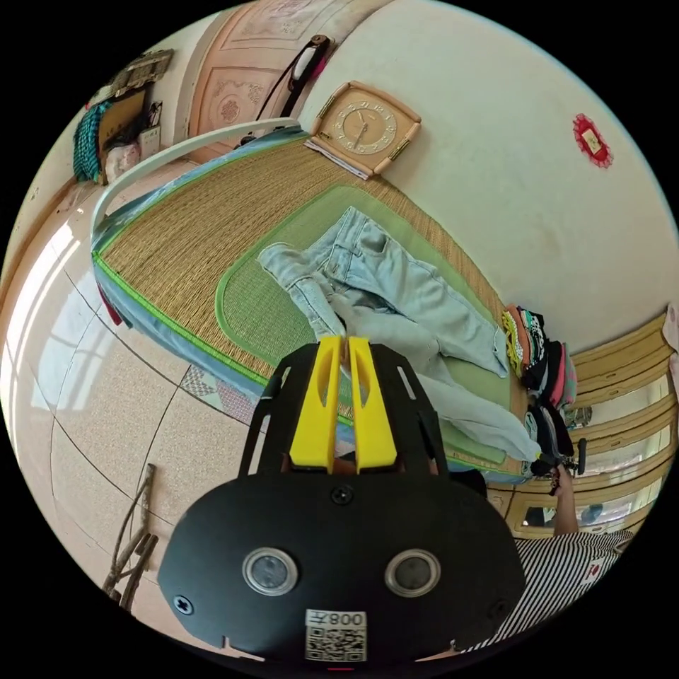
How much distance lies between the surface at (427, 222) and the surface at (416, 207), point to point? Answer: 9.7 centimeters
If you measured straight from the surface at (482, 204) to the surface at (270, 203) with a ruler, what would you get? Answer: 93.7 centimeters
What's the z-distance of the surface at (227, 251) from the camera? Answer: 33.9 centimeters
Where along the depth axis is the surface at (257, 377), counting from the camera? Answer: 31.6 centimeters
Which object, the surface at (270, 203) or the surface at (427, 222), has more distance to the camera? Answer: the surface at (427, 222)
